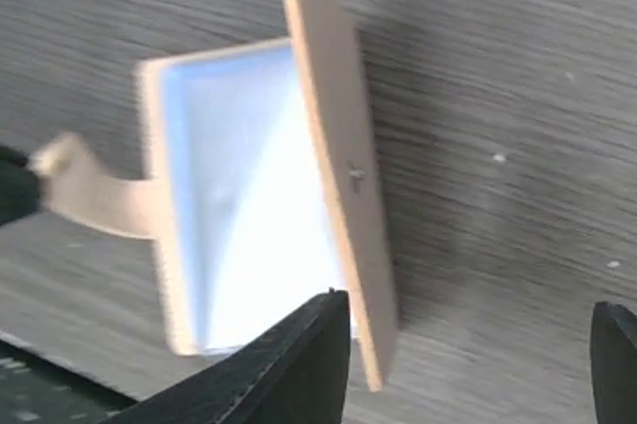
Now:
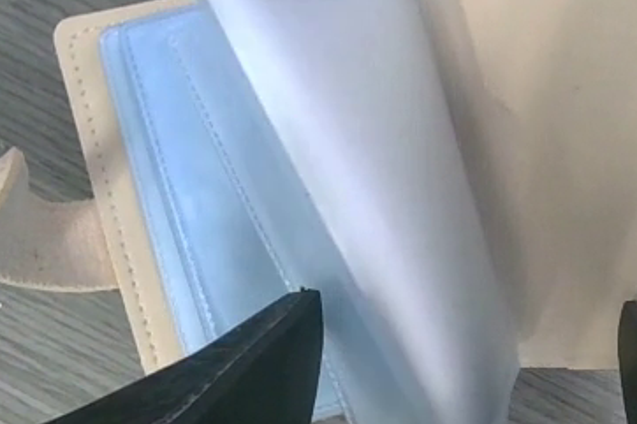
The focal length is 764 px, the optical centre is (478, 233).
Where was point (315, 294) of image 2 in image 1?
moved
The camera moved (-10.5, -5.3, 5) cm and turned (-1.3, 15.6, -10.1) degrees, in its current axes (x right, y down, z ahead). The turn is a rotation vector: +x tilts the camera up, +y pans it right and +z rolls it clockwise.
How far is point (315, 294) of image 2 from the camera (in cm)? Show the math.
Match in image 1: it moved, so can't triangulate
Depth by eye ~ 15.0 cm
